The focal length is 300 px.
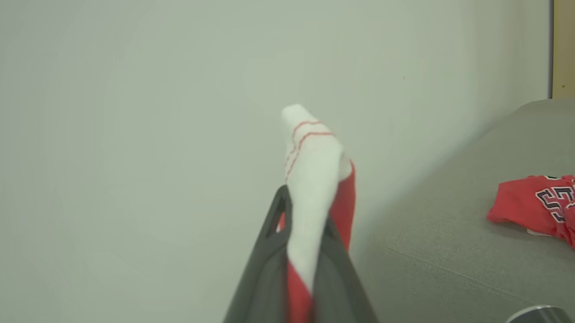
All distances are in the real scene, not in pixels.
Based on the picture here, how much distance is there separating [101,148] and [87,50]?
0.423 feet

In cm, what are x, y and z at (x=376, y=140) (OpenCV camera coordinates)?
(22.2, -5.0, 72.6)

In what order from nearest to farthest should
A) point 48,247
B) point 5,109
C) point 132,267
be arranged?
point 5,109
point 48,247
point 132,267

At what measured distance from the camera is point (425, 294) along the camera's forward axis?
503 mm

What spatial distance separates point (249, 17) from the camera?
0.49 m

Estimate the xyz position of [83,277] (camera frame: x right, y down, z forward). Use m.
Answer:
(-0.287, 0.164, 0.428)

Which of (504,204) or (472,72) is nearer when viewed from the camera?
(504,204)

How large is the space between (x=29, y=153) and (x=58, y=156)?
3.0 centimetres

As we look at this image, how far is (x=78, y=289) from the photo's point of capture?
426mm

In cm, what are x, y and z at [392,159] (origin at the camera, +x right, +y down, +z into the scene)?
(27.9, -0.6, 77.4)

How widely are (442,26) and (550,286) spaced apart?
697mm

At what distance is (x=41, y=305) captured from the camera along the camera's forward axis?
403 millimetres

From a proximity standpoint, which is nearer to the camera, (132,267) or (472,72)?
(132,267)

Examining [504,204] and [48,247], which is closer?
[48,247]

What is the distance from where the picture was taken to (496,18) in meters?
0.96

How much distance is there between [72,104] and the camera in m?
0.38

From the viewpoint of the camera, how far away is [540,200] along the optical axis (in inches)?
17.13

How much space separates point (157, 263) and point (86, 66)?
306mm

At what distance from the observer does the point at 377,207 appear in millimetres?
775

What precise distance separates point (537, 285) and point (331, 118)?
0.44m

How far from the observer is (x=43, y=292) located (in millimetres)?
403

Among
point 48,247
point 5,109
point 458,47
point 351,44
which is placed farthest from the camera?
point 458,47

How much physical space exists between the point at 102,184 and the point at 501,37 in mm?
1290
